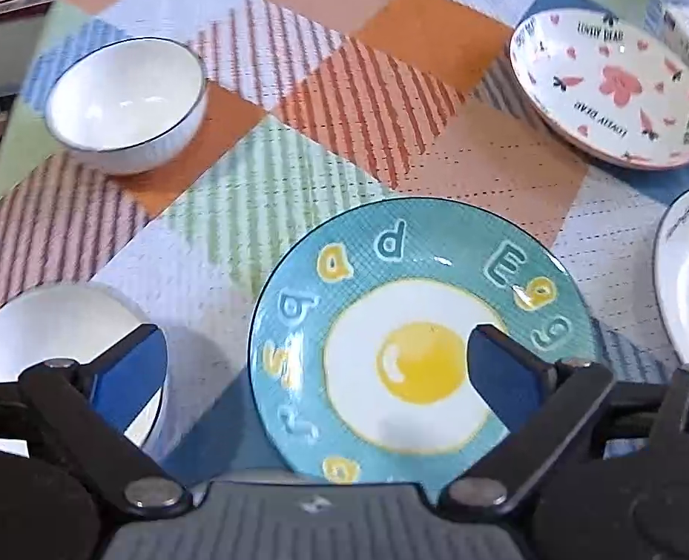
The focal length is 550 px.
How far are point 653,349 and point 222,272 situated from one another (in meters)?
0.290

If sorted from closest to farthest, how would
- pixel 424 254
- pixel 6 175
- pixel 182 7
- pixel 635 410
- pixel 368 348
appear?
pixel 635 410 < pixel 368 348 < pixel 424 254 < pixel 6 175 < pixel 182 7

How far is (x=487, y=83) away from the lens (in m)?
0.443

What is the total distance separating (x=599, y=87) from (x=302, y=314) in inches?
13.23

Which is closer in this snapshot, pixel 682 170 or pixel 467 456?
pixel 467 456

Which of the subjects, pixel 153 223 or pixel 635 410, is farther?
pixel 153 223

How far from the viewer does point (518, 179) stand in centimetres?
39.3

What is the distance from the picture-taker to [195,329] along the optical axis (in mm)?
329

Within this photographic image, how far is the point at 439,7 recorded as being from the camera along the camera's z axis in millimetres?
495

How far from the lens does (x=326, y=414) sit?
30.1cm

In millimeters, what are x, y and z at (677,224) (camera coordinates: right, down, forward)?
(243, -32, 349)

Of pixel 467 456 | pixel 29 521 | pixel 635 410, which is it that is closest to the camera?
pixel 29 521

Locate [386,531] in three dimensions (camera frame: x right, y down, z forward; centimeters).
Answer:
(0.5, 2.9, 5.9)

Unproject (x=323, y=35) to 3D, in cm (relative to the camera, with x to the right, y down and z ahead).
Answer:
(-1.7, -22.1, 46.7)

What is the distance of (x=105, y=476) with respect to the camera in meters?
0.066

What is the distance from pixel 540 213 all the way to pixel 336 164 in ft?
0.501

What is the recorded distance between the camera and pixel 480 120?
1.379ft

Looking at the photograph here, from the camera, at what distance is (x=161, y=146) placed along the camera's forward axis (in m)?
0.336

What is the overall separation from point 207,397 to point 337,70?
0.290m

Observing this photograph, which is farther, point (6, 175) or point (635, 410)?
point (6, 175)

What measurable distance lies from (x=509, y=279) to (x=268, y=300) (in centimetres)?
15.0

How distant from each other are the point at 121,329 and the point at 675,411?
262mm

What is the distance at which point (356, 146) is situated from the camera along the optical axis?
0.403m
